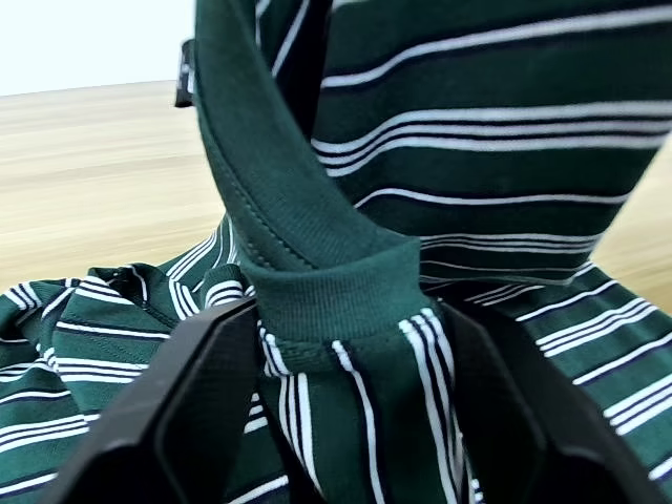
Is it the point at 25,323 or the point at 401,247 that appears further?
the point at 25,323

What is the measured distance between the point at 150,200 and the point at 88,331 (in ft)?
0.53

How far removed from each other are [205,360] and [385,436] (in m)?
0.04

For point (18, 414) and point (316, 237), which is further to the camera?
point (18, 414)

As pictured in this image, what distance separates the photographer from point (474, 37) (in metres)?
0.06

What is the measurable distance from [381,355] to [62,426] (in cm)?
11.8

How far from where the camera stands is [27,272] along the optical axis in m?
0.18

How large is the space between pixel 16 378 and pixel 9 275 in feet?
0.30

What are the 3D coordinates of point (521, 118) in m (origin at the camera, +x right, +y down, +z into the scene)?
(0.040, -0.034, 0.071)

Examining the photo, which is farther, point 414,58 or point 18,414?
point 18,414

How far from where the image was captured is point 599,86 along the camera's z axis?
63 millimetres

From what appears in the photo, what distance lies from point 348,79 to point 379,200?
0.03m

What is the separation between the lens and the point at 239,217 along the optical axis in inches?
3.08

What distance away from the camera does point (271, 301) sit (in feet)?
0.27

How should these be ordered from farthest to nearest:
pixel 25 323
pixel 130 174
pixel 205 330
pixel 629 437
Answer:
pixel 130 174
pixel 25 323
pixel 629 437
pixel 205 330

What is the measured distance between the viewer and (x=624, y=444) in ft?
0.15

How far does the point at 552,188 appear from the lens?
0.255 ft

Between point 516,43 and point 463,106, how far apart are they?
0.01 m

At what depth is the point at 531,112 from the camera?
69mm

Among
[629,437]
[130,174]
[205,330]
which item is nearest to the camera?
[205,330]

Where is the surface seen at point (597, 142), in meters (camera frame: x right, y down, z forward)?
(0.057, -0.029, 0.070)

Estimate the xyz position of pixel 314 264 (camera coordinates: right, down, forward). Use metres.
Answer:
(-0.006, -0.002, 0.076)

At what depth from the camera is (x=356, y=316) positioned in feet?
0.25
